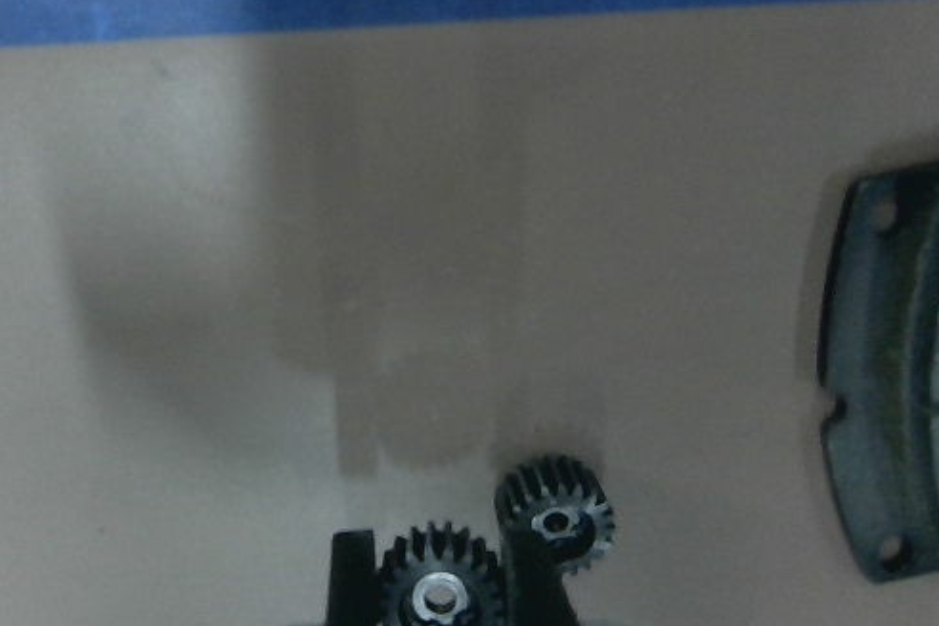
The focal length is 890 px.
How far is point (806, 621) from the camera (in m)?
0.194
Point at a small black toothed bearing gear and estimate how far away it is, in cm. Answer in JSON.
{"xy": [547, 494], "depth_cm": 16.9}
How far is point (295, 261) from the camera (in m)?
0.161
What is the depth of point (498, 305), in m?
0.165
